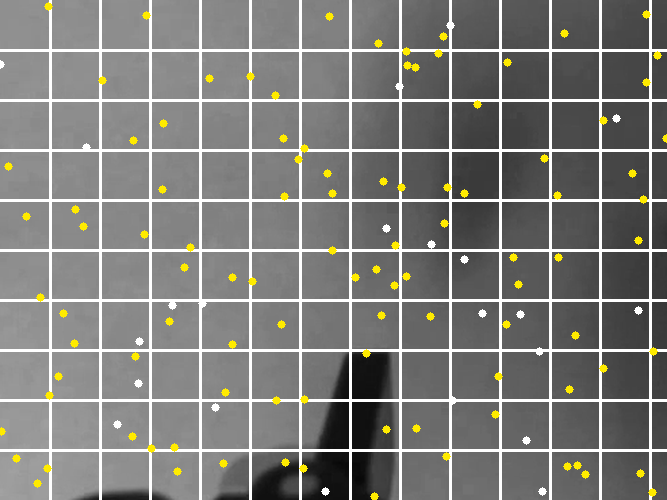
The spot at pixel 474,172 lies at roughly 19.4 cm from the camera.
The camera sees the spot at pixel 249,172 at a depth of 20.2 cm.
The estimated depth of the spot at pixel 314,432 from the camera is 21.9 cm.
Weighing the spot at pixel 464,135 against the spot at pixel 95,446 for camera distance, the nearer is the spot at pixel 464,135.
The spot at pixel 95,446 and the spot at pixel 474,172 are 10.6 cm apart.
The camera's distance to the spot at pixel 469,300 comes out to 20.3 cm.
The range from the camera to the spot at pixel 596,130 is 18.7 cm.
